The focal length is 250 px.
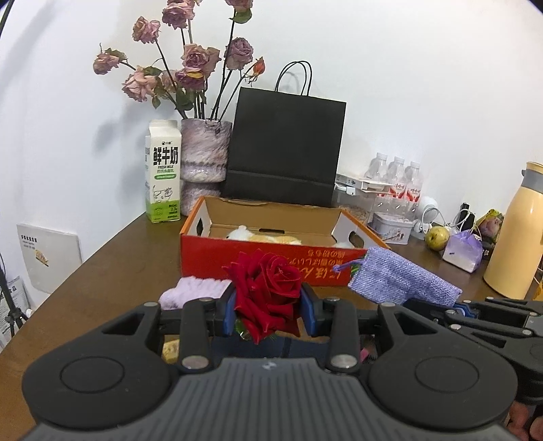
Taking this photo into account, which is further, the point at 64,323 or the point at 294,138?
the point at 294,138

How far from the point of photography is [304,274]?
0.372 meters

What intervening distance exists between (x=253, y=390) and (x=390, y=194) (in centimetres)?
71.2

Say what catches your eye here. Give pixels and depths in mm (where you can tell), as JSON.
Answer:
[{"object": "black paper bag", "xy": [285, 149], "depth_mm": 560}, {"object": "yellow flask", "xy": [516, 231]}, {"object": "milk carton", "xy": [163, 173], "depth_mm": 515}, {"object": "open red cardboard box", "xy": [217, 258], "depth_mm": 345}]

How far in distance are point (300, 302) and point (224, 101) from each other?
0.622m

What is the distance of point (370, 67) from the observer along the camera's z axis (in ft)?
1.914

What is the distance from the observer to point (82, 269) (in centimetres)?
31.8

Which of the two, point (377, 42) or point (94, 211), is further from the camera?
point (94, 211)

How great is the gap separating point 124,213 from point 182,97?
42.1cm

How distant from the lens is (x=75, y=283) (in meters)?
0.282

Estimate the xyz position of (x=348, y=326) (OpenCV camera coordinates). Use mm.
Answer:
(26, 34, 79)

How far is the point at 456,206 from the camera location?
73.4 cm

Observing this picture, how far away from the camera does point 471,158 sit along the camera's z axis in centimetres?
67.2

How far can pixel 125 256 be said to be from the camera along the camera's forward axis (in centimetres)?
38.3

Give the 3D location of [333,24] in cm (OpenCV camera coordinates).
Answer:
(18.0, -57.4, 53.6)

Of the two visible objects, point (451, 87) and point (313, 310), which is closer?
point (313, 310)

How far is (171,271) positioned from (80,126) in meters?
0.645

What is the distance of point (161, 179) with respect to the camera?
1.694 feet
